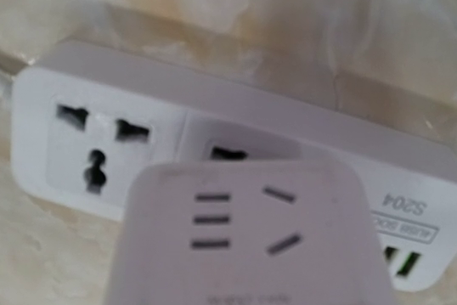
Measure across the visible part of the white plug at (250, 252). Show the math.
Actual span ≈ 5.3 cm
Endpoints: (116, 252), (380, 252)
Span in the image = 380 - 116 = 264 px
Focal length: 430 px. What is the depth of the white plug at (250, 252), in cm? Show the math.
Distance from the camera = focal length * actual span / span in the image = 430 * 5.3 / 264 = 8.6 cm
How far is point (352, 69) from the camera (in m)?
0.146
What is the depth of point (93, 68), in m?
0.129
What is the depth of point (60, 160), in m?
0.133
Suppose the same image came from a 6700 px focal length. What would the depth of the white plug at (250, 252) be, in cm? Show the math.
Distance from the camera = focal length * actual span / span in the image = 6700 * 5.3 / 264 = 134.5 cm
